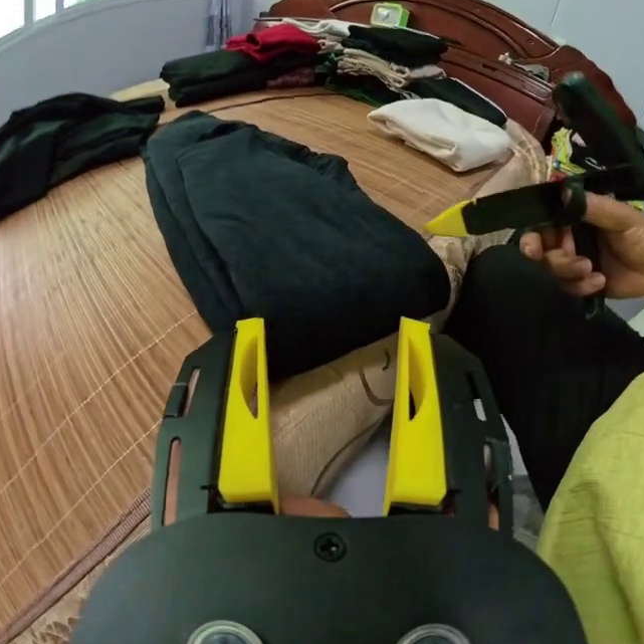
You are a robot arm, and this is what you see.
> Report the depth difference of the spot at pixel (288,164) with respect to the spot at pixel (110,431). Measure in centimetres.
17.0cm
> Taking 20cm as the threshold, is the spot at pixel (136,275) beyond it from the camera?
yes
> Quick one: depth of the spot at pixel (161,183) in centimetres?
38.5cm
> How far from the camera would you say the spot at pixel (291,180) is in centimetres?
34.2cm
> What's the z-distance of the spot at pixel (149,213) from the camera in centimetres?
38.8cm
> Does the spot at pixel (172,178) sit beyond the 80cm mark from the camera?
no
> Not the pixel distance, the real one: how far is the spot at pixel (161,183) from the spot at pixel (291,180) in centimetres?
22.8cm
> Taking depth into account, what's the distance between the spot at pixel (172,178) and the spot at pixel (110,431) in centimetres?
37.2cm
